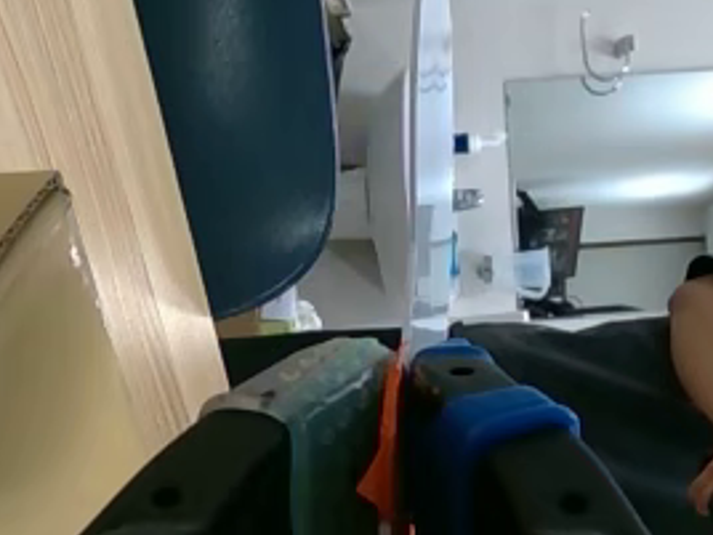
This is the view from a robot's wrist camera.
Measured in 3D, the distance from point 599,230 to point 389,448 is 3.240 metres.
From the lens, point 389,448 is about 0.119 metres away.
Point 163,158 lies at roughly 0.543 metres from the camera.
The estimated depth of point 639,30 from the camera is 2.728 metres.
Depth comparison of point 599,230 and point 293,254: the farther is point 599,230.
The distance between the lens and point 107,416 is 0.174 metres.
